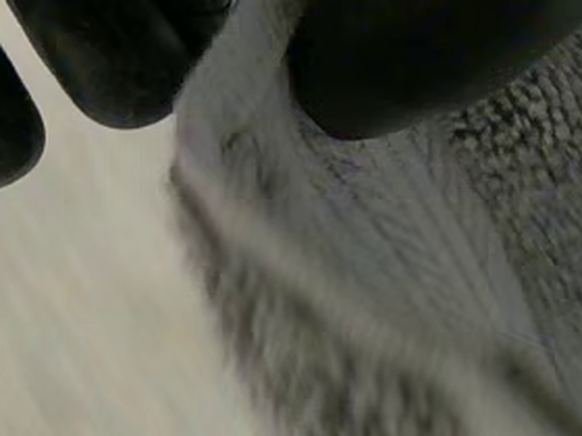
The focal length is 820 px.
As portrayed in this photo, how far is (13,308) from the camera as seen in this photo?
588 millimetres

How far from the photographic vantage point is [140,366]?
2.005 feet

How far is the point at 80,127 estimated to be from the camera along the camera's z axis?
61.9cm

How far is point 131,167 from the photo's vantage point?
62.7 cm

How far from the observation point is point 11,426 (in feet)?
1.90

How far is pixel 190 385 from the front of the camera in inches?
24.42

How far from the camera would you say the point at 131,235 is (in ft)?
2.04

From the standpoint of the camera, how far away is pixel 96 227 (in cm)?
61.3

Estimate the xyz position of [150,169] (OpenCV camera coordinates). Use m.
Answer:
(-0.110, -0.038, 0.632)

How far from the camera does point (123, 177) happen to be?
624 millimetres
